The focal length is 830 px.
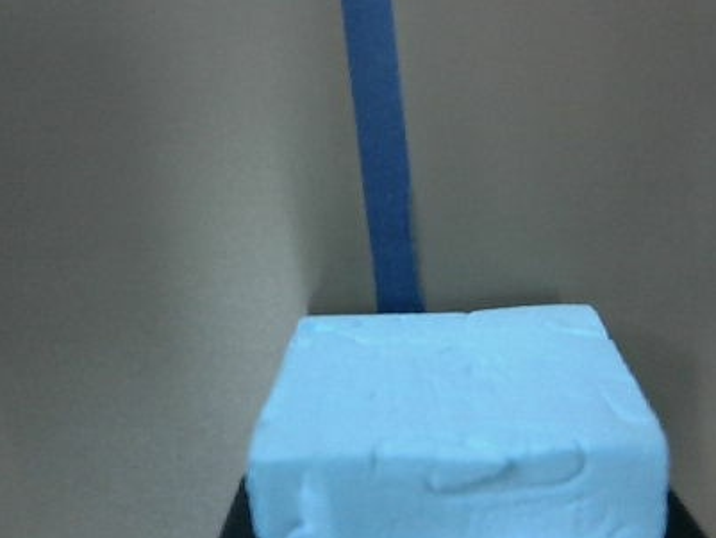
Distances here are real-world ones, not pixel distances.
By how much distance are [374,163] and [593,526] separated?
0.08 m

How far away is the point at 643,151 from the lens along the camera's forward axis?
0.538ft

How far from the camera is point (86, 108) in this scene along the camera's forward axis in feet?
0.56

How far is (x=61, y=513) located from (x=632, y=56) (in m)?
0.16

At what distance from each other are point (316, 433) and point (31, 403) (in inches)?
3.58

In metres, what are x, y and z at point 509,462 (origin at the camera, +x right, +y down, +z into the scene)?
(0.022, 0.028, 0.122)

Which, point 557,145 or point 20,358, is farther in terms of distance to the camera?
point 20,358

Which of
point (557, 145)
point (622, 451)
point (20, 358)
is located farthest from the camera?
point (20, 358)

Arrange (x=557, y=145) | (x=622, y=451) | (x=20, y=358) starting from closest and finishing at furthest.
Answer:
(x=622, y=451), (x=557, y=145), (x=20, y=358)

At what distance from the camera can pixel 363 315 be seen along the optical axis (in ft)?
0.58

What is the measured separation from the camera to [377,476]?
0.12 m

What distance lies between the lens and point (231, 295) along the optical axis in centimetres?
17.9

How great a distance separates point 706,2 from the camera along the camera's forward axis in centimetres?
15.5

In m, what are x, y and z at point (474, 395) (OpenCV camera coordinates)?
(0.019, 0.020, 0.135)

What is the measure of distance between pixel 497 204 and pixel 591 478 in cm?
6.5

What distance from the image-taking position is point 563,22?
0.16 meters

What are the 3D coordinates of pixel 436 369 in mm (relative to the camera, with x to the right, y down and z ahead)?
(14, 17, 145)

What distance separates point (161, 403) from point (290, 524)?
0.225 feet

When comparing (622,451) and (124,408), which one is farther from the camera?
(124,408)

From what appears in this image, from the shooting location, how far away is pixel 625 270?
17.1 centimetres

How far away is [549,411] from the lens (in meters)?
0.13

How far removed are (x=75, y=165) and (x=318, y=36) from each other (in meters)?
0.06

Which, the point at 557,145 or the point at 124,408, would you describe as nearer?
the point at 557,145
